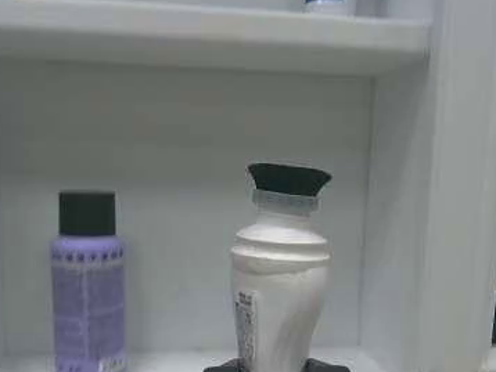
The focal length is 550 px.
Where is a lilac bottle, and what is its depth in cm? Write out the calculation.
Pixel: (89, 292)
Edges: (52, 292), (125, 291)
Size in pixels = sqrt((125 - 52)^2 + (292 - 291)^2) = 73 px
True size ≈ 4.3 cm
Distance = focal length * true size / size in pixels = 550 * 4.3 / 73 = 32.4 cm
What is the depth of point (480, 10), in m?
0.289
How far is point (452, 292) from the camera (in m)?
0.308
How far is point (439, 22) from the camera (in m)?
0.294
